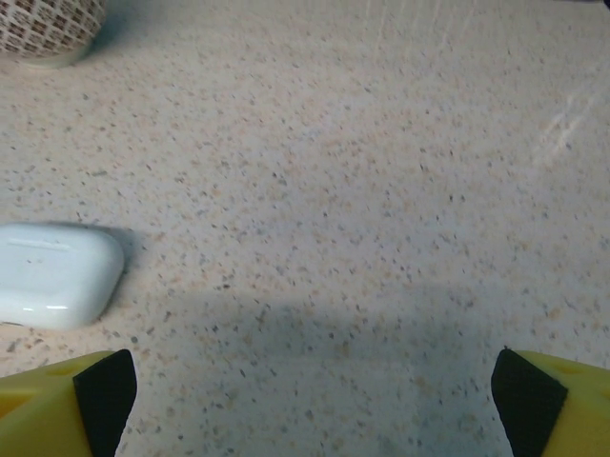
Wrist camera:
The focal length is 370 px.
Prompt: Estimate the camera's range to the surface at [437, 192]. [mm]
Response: 210 millimetres

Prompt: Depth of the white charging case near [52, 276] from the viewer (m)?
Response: 0.145 metres

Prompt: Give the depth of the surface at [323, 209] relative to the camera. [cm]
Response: 19.9 centimetres

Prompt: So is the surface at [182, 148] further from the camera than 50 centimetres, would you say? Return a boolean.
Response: False

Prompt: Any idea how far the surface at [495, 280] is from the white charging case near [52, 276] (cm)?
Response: 19.4 centimetres

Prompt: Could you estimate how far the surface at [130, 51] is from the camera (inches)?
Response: 10.9 inches

